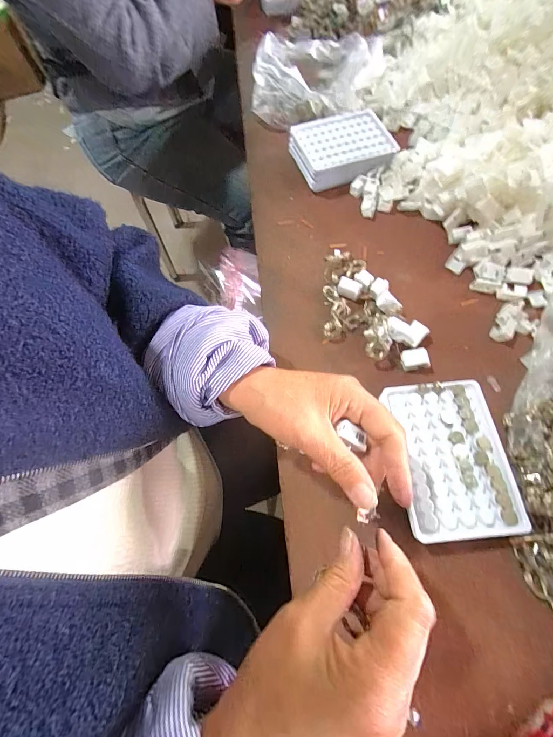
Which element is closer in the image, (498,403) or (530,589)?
(530,589)

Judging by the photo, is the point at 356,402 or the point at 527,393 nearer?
the point at 356,402

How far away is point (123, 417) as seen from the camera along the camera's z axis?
0.237 meters

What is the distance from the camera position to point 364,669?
166 millimetres

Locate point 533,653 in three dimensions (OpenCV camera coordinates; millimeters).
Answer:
(204, 224, 273)

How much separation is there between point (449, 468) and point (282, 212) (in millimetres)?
373

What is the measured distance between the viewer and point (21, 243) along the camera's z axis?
0.187m

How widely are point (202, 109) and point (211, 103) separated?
3.1 centimetres

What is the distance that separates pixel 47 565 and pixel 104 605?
4.7cm

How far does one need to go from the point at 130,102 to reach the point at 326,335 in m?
0.706

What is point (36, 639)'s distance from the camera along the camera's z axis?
0.592 feet

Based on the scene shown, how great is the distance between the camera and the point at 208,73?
0.644 meters

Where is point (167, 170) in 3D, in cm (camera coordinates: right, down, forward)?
(-26.2, -48.0, 72.4)

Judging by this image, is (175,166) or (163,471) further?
(175,166)

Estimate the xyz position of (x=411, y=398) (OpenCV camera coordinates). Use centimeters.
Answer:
(13.3, 2.7, 31.8)

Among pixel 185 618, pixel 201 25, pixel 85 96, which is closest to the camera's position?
pixel 185 618

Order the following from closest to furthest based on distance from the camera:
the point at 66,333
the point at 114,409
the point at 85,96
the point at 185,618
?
the point at 66,333
the point at 114,409
the point at 185,618
the point at 85,96

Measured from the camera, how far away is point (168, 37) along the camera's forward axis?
509 mm

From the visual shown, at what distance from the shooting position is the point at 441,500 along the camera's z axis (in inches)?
11.31

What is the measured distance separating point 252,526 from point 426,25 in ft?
2.873

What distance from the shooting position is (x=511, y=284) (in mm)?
383

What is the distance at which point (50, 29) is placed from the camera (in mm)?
481

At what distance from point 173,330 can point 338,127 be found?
416mm
